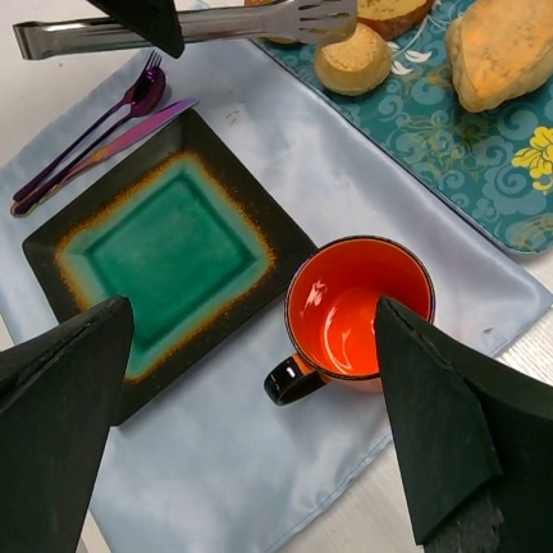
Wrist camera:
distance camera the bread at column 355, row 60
16.6 in
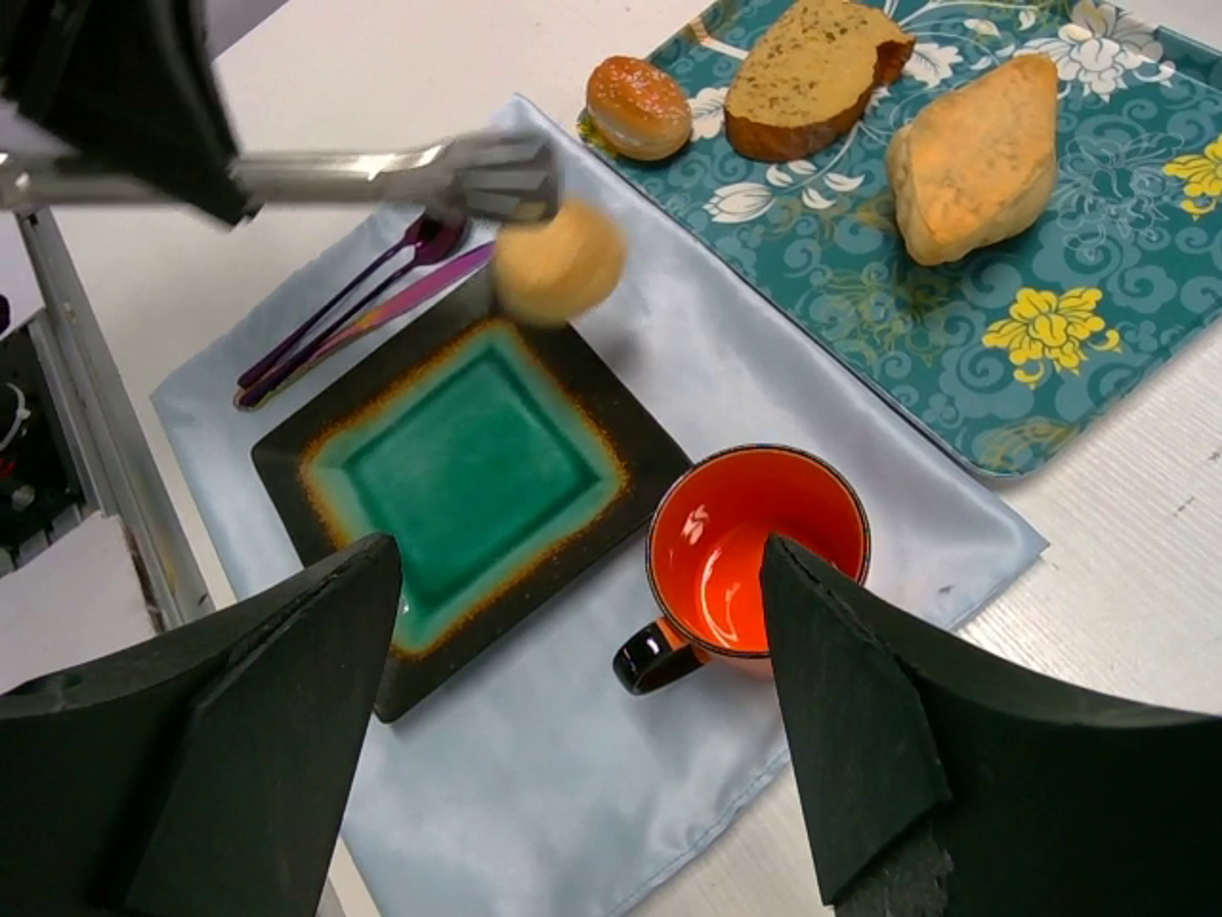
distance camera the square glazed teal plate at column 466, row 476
17.2 in
